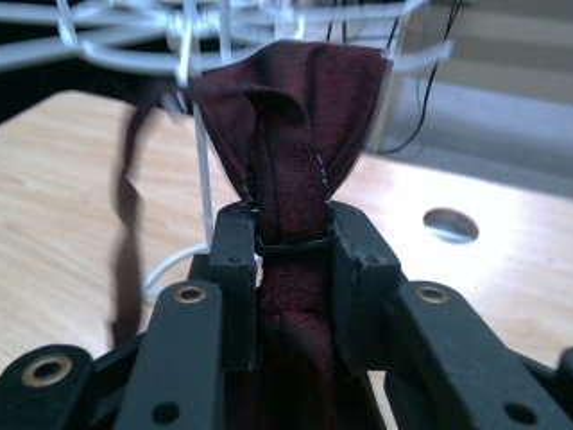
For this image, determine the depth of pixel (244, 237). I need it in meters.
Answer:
Pixel (244, 237) sits about 0.087 m away.
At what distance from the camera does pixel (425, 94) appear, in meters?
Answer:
I'd estimate 1.334 m.
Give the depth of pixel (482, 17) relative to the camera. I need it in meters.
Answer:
I'd estimate 1.122 m.
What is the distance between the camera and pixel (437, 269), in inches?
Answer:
Estimated at 12.7 in.
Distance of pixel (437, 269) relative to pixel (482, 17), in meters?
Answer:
That's roughly 1.084 m.
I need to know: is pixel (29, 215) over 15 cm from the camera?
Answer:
yes
